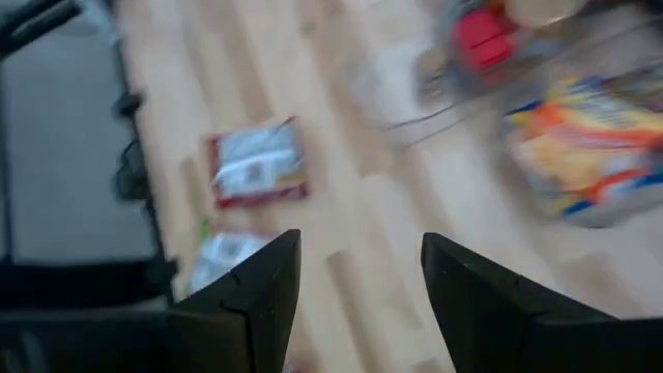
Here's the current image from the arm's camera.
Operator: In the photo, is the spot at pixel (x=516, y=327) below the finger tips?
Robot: yes
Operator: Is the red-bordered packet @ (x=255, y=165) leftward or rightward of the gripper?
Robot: left
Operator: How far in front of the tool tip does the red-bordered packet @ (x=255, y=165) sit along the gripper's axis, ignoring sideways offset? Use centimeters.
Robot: 34.5 cm
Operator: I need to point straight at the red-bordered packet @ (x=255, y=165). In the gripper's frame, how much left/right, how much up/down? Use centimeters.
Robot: 11.6 cm to the left, 7.6 cm down
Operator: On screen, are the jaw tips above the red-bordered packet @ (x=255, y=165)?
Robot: no
